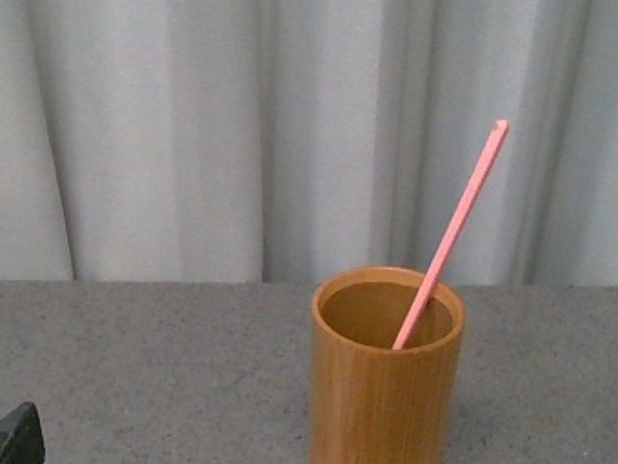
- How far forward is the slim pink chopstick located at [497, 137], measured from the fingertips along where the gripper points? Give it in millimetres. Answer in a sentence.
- Measured along the approach axis, the fingertips are short of the slim pink chopstick located at [497, 137] by 300mm.
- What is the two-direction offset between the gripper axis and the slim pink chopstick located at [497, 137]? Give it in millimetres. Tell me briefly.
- Go 117mm right and 70mm down.
